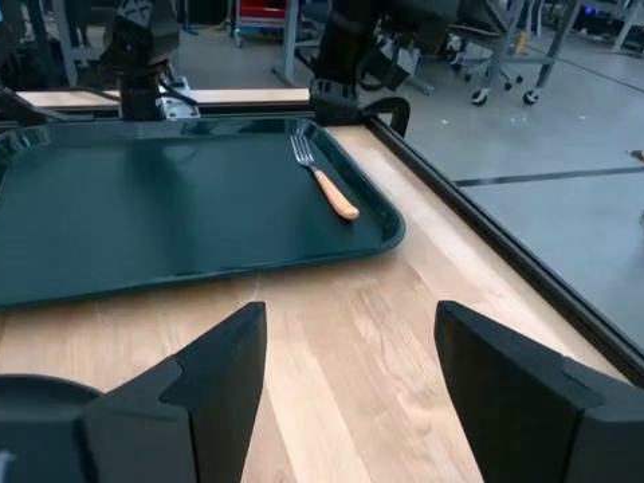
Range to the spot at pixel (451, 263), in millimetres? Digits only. 457
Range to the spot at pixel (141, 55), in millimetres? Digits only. 564
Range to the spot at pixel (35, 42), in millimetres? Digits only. 2598
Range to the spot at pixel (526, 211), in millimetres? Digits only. 2463
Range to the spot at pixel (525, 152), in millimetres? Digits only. 3033
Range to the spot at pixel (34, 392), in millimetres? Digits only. 270
